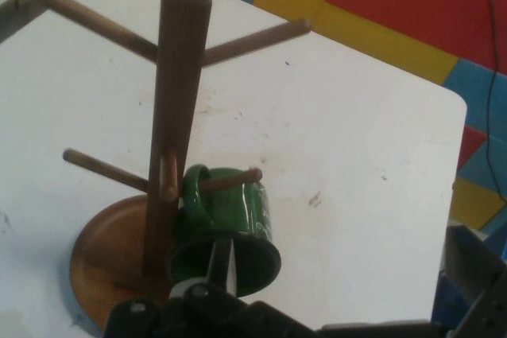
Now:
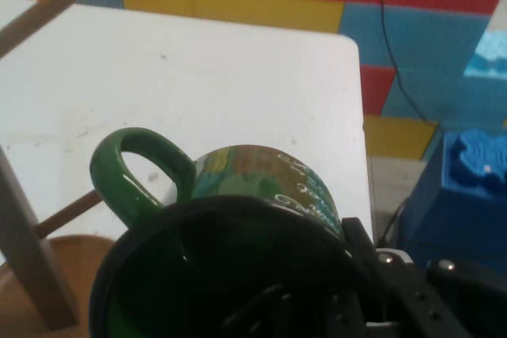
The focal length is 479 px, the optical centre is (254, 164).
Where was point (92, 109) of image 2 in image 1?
[215, 93]
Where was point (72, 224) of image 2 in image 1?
hidden
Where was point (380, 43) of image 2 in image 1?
[481, 106]
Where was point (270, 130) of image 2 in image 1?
[365, 161]
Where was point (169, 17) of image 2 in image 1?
hidden
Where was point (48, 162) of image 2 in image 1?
hidden
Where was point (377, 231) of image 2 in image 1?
hidden
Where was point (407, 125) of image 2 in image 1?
[479, 191]
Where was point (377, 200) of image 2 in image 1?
hidden
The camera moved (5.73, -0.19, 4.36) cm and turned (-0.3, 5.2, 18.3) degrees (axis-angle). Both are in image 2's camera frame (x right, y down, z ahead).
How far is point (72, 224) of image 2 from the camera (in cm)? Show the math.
Same point in image 1: hidden, so can't triangulate
Depth ≈ 46.5 cm
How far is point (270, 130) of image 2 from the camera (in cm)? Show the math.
Same point in image 1: (365, 161)
Lens distortion: small
Corrected for the turn = (365, 161) rotated by (0.3, -5.2, -18.3) degrees = (314, 131)
Parallax in x = 314 - 270 = 44 px
Pixels from centre = 314 - 254 = 60 px
Depth = (focal length * move right - pixels from centre * move ahead) / parallax = (479 * 5.73 - 60 * 4.36) / 44 = (2744.67 - 261.6) / 44 = 2483.07 / 44 = 56.4 cm
